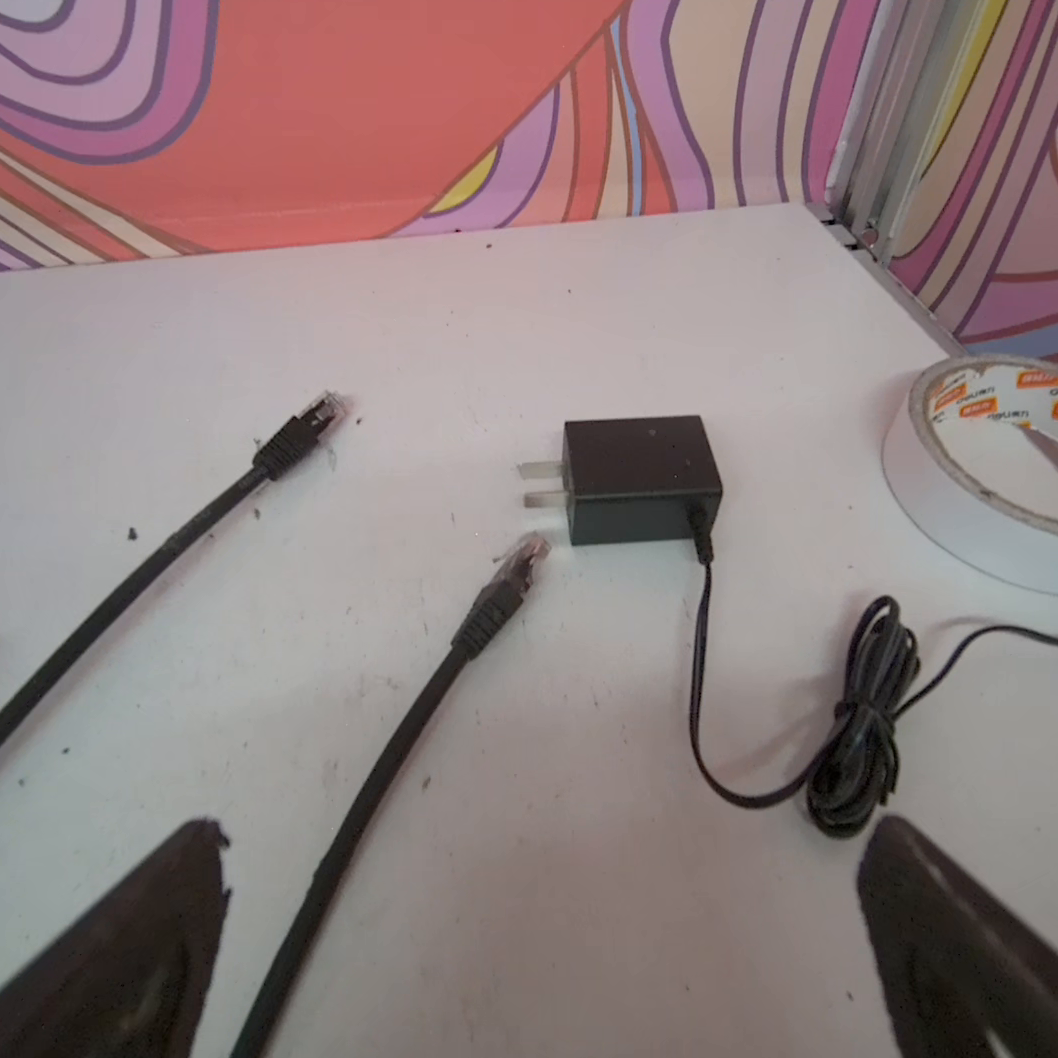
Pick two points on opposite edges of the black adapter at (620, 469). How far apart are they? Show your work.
Real span ≈ 4.0 cm
Opposite edges: (618, 419), (624, 542)
Span in pixels = √((624 - 618)² + (542 - 419)²) = 123 px
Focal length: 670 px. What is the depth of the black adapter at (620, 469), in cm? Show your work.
Distance from the camera = focal length × real span / span in pixels = 670 × 4.0 / 123 = 21.8 cm
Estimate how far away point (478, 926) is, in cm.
15.7
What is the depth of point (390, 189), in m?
0.398
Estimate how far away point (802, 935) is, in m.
0.155
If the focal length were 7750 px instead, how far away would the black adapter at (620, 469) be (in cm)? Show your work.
Distance from the camera = focal length × real span / span in pixels = 7750 × 4.0 / 123 = 252.0 cm
